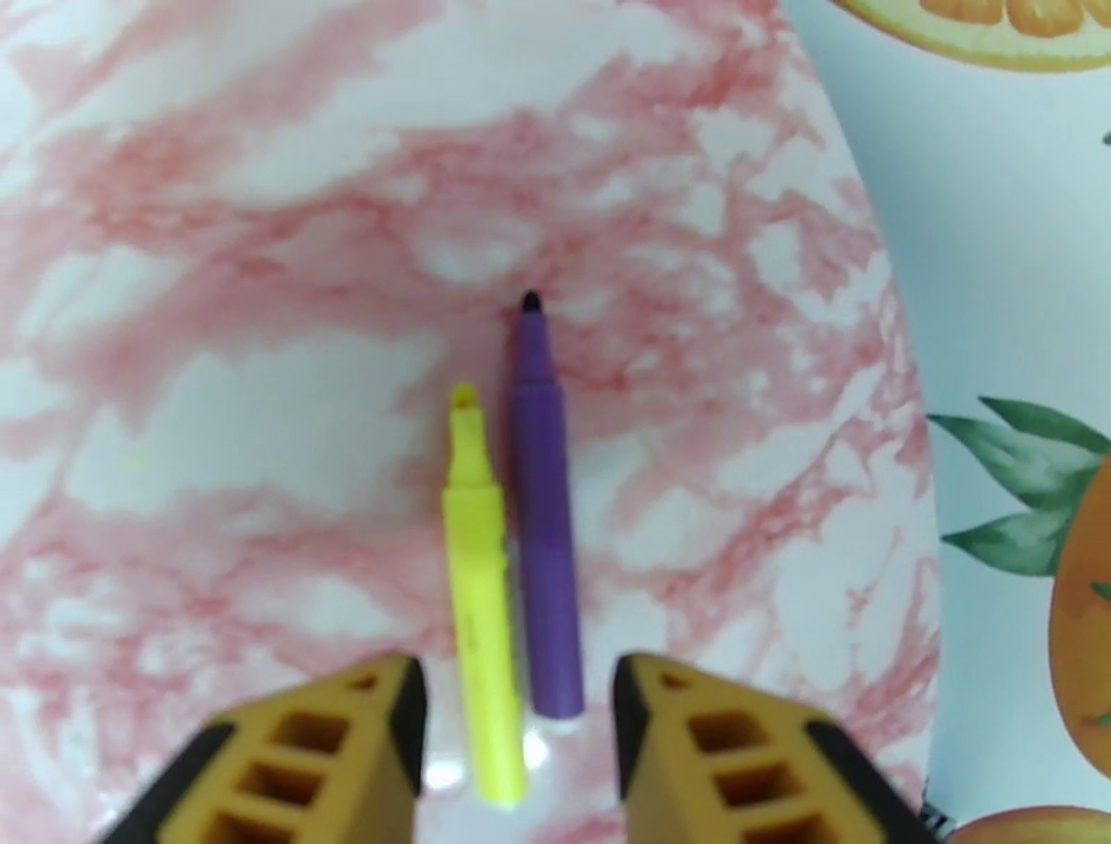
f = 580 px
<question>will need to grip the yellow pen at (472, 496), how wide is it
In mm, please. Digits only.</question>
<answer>13</answer>
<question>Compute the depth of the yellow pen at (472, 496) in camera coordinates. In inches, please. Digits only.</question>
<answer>5.5</answer>
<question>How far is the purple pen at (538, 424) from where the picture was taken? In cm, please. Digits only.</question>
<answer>14.8</answer>
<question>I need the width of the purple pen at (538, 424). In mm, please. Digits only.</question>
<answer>13</answer>
